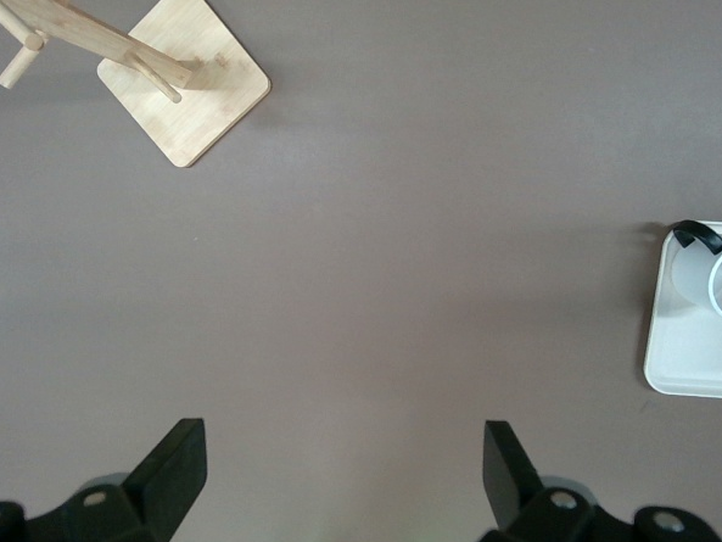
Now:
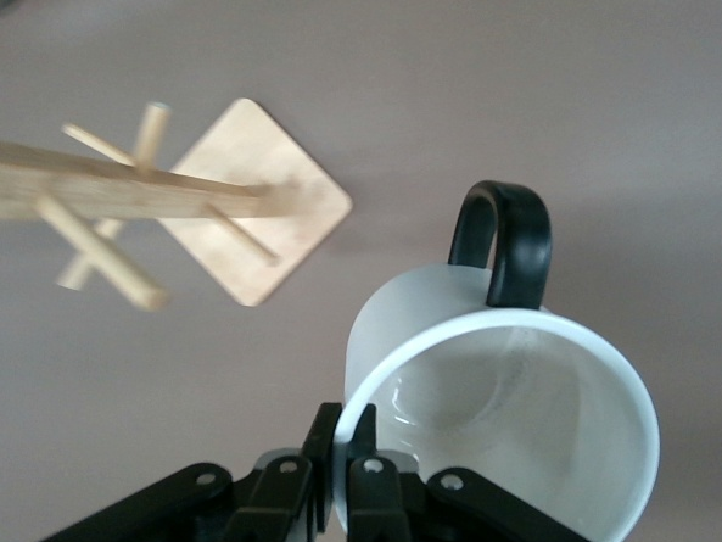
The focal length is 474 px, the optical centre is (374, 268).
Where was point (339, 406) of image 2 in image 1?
on the gripper
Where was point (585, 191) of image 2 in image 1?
[466, 90]
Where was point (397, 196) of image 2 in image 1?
[309, 81]
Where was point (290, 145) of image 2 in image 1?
[220, 27]
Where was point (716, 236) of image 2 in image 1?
[572, 138]
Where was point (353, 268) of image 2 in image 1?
[269, 141]
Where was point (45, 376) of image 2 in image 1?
[5, 217]
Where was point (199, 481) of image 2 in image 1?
on the gripper
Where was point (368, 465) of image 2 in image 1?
on the gripper
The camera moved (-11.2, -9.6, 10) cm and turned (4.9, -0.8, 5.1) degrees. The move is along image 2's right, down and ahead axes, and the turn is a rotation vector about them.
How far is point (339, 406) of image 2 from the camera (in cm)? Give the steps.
Same point in image 1: it moves with the camera, so can't triangulate
Depth by eye ~ 16.0 cm
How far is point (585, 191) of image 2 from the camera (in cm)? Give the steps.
Same point in image 1: (466, 90)
Lens distortion: small
Corrected for the turn = (466, 90) rotated by (-4.9, 0.8, -5.1) degrees = (456, 127)
Shift in x = 456 - 585 = -129 px
Pixels from centre = 456 - 374 = 82 px
Depth = (focal length * move right - pixels from centre * move ahead) / shift = (474 * (-11.2) - 82 * 10) / (-129) = (-5308.8 - 820) / (-129) = -6128.8 / (-129) = 47.5 cm
